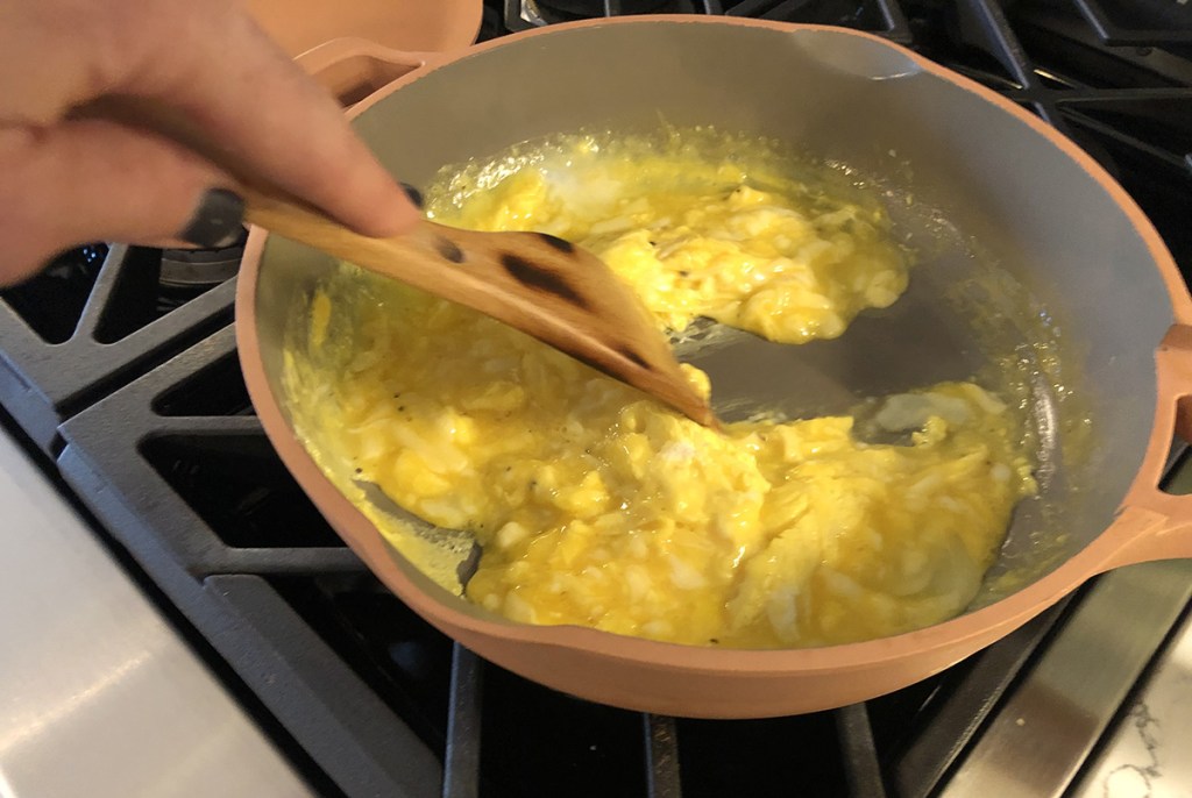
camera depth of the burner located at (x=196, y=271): 39.9 cm.
